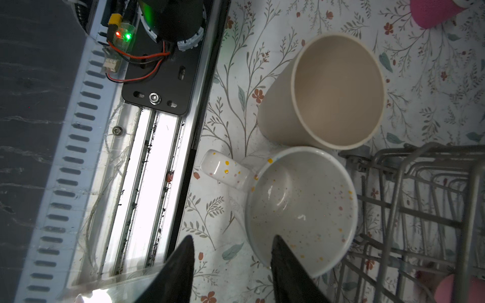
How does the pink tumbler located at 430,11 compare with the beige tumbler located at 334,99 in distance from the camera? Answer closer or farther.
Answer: farther
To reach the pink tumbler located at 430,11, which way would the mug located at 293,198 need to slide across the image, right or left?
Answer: right
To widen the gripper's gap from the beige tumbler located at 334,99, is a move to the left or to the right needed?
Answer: left
